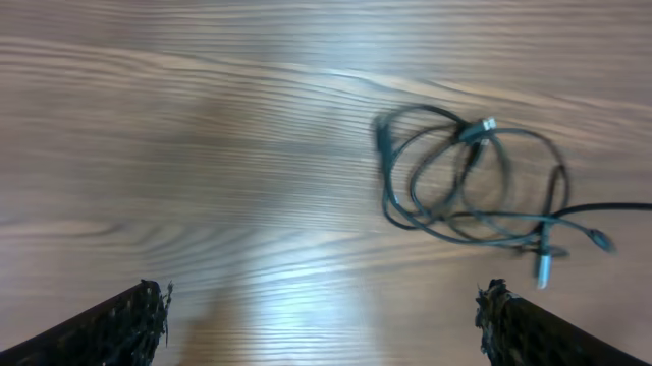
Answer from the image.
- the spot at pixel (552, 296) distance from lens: 41.1 cm
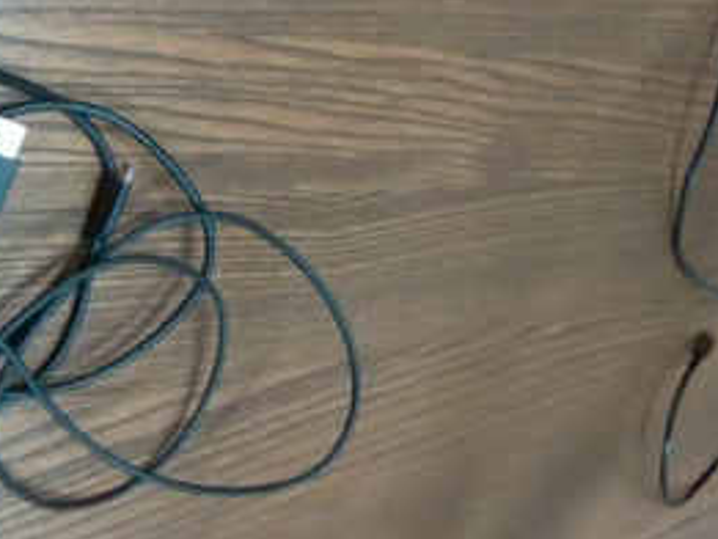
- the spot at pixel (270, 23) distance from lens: 40.0 cm
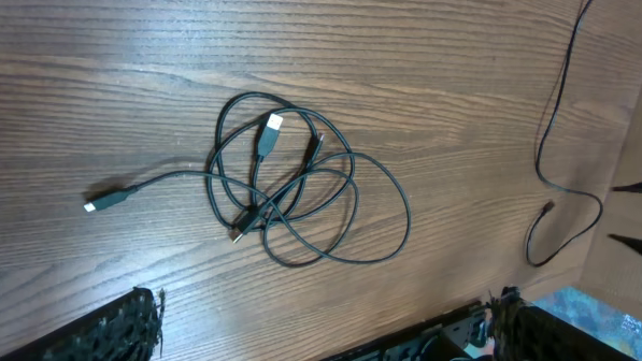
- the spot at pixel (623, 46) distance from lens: 63.4 cm
